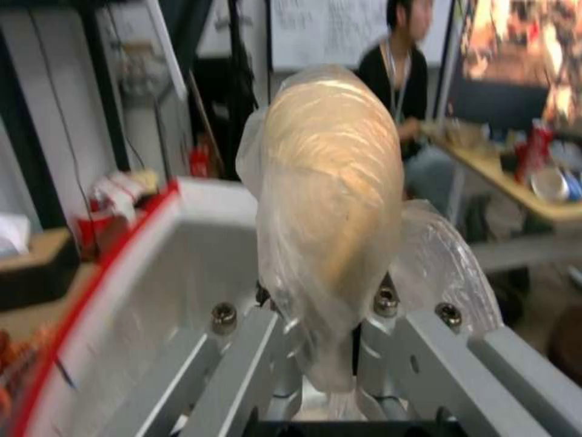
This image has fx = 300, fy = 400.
What depth would a depth sensor at the camera report for the point at (239, 210)?
30.3 cm

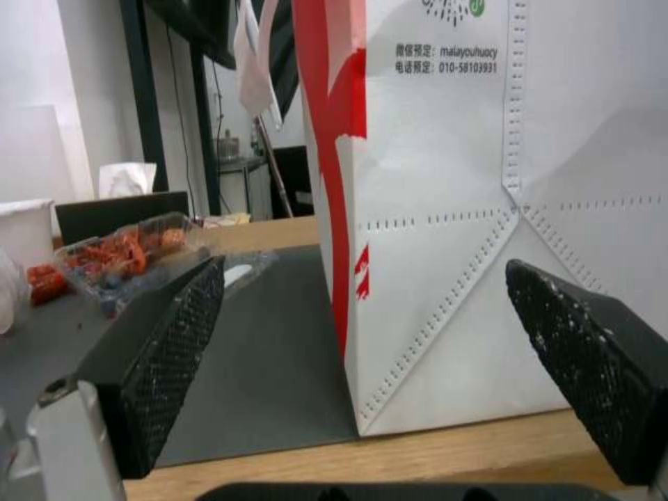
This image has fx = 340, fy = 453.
What depth would a depth sensor at the camera report for the point at (380, 461)?
17.7 cm

